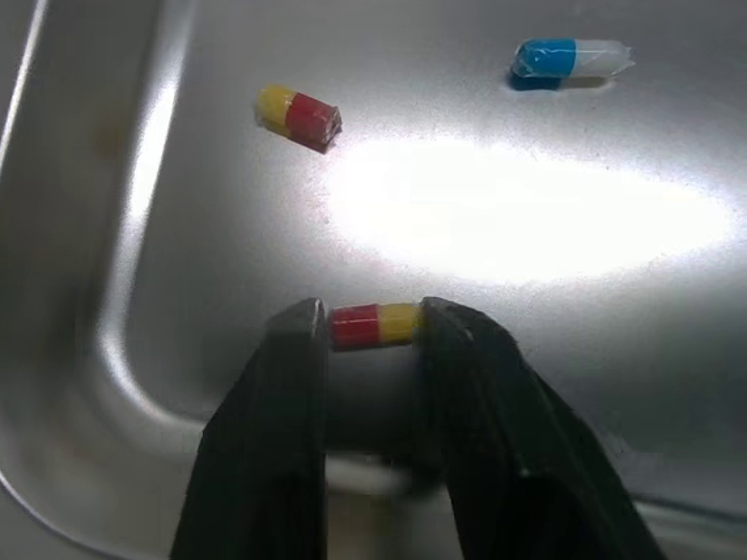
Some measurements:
- the blue-white capsule located at [559, 58] distance to camera: 4.1 inches
- length of the blue-white capsule located at [559, 58]: 0.9 inches
